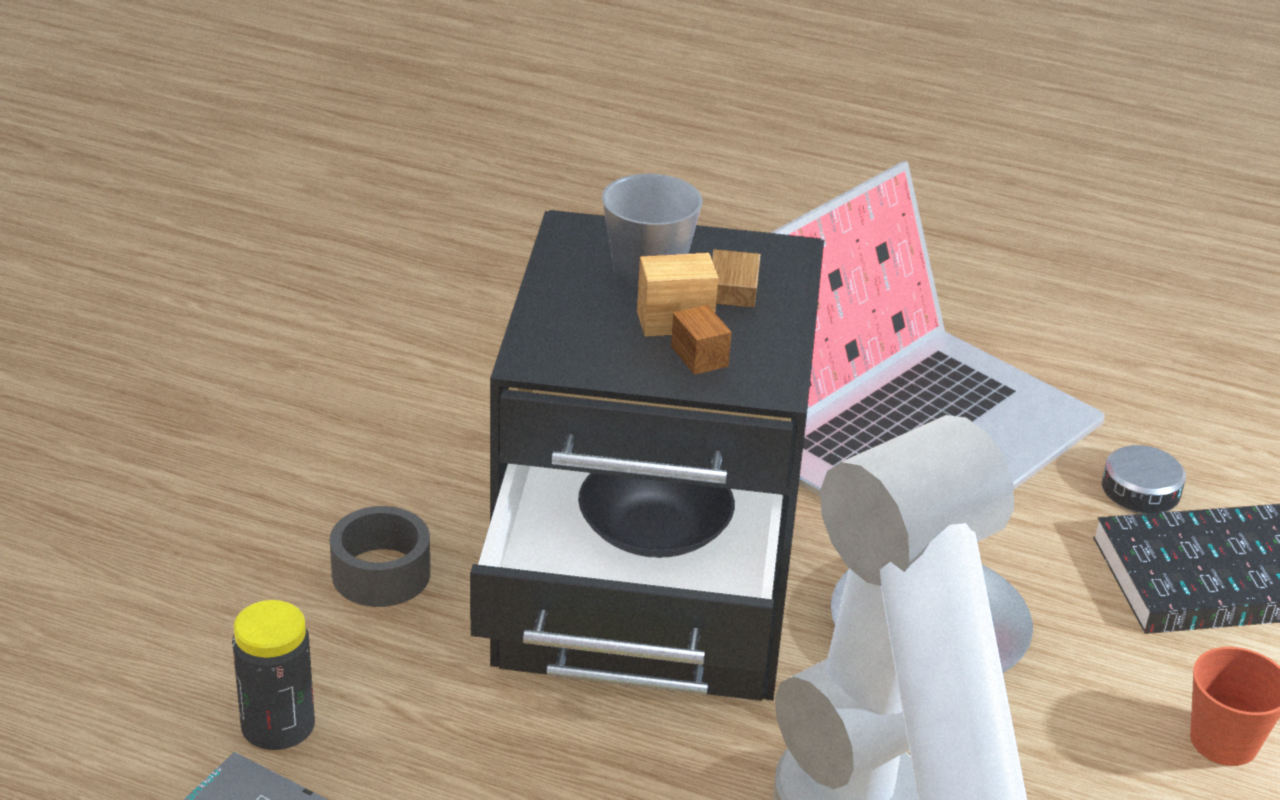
- Is the camera more than 92 centimetres away from the block at column 673, row 289? (yes/no)
- yes
- Is the can at column 1143, row 479 out past 100 centimetres from the camera? (yes/no)
- yes
- Check whether the distance from the camera to the cup at column 648, row 207 exceeds 260 centimetres. (yes/no)
- no
- whether point column 1145, row 749 is farther from the viewer than point column 846, row 278
(yes/no)
- no
